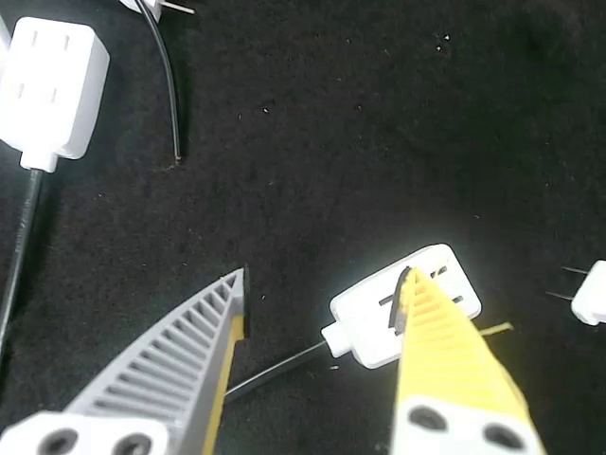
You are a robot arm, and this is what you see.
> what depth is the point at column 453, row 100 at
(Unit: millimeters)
about 191 mm
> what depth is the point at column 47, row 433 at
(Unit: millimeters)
about 69 mm
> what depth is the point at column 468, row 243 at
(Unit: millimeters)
about 178 mm
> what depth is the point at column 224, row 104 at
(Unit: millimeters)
about 182 mm
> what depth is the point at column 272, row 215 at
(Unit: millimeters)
about 175 mm
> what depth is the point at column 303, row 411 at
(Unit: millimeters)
about 161 mm
